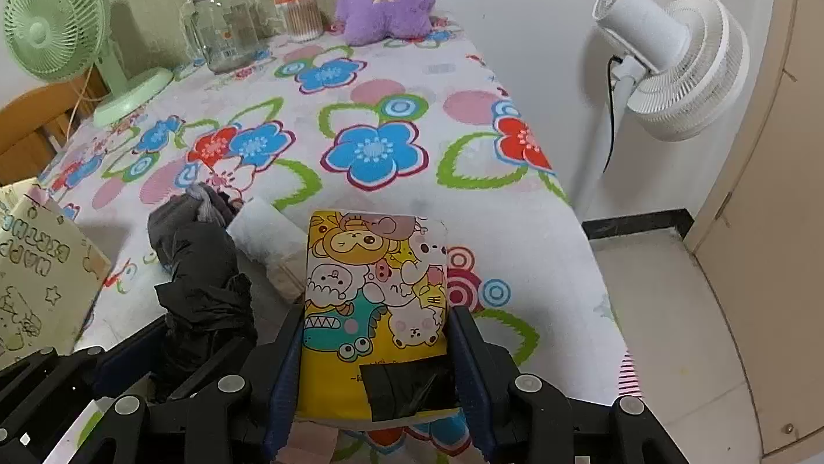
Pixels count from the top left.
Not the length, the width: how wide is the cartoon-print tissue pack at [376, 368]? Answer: about 4.4 centimetres
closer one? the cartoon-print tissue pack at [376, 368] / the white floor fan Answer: the cartoon-print tissue pack
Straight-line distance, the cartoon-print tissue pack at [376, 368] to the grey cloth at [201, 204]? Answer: about 15.8 centimetres
